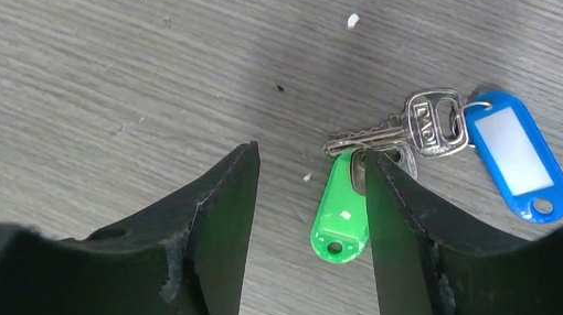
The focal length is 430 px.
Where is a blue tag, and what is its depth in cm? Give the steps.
Position in the image: (518, 158)
Opposite edges: (482, 95), (553, 220)
Apparent span = √((553 − 482)² + (220 − 95)²) = 144 px
True span ≈ 4.8 cm
Distance from the camera = focal length × true span ÷ apparent span = 430 × 4.8 ÷ 144 = 14.3 cm
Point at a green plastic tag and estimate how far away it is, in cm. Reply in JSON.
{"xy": [341, 229], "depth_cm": 16.4}
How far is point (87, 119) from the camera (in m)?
0.174
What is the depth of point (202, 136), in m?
0.169
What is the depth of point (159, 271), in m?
0.059
